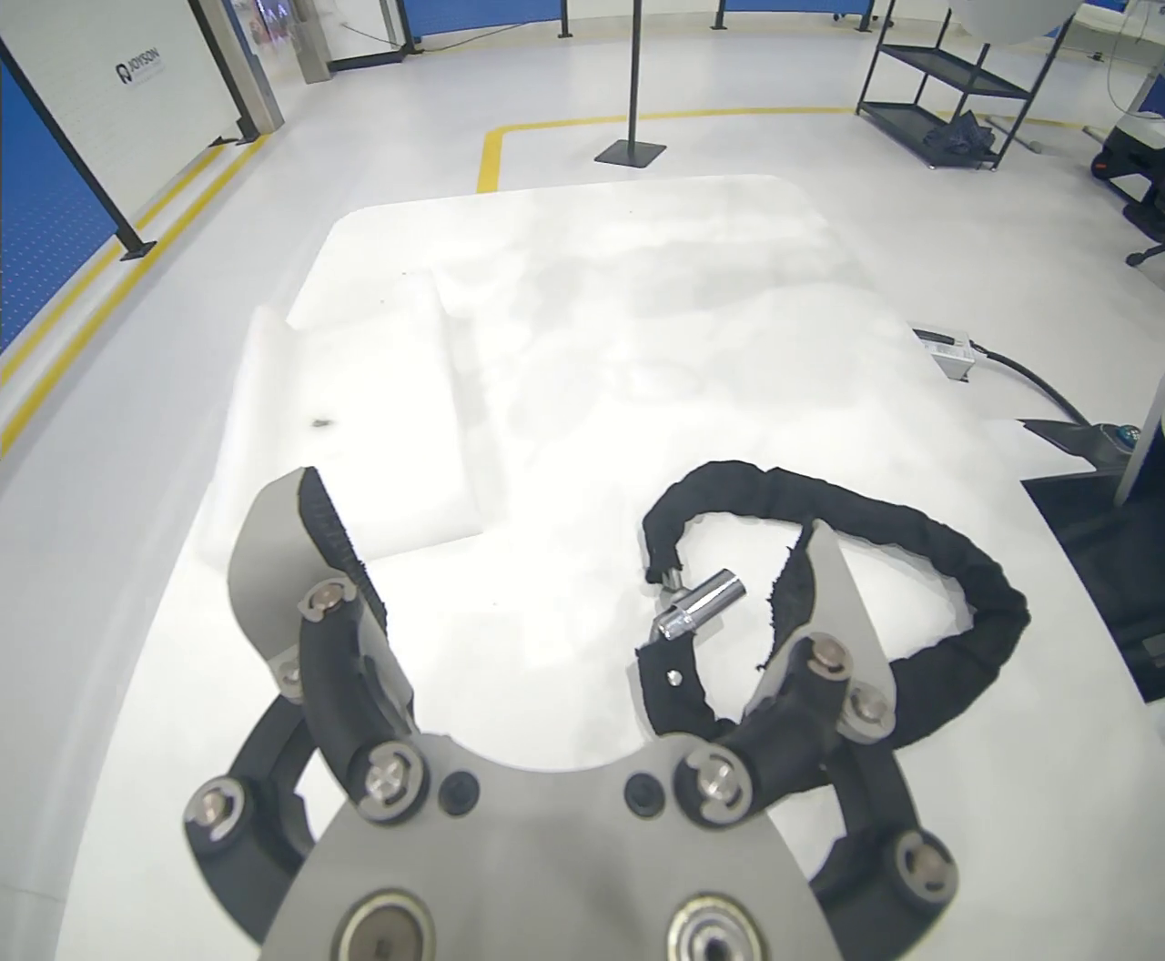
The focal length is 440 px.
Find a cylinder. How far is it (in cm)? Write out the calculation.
Pixel: (702, 606)
Edges: (660, 632), (738, 577)
Span in the image = √((738 − 660)² + (632 − 577)²) = 95 px
True span ≈ 5.0 cm
Distance = focal length × true span / span in the image = 440 × 5.0 / 95 = 23.2 cm
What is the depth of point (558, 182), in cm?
201.8
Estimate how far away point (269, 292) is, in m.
1.674
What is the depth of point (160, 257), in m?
1.959
